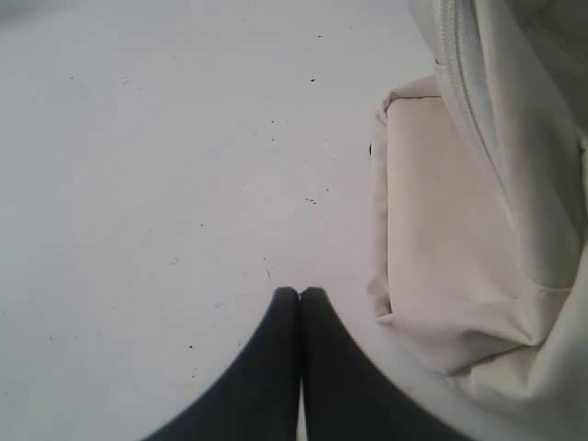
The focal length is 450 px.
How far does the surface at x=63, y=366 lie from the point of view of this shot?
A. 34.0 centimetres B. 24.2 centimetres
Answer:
B
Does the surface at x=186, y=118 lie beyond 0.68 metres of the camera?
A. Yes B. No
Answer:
B
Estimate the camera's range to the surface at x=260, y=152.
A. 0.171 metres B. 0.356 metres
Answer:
B
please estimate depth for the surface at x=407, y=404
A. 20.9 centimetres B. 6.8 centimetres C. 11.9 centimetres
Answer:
B
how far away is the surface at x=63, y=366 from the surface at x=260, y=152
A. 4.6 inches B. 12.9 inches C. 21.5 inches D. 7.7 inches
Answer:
D
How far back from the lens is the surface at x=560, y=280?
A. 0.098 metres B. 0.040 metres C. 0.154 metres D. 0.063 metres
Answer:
C
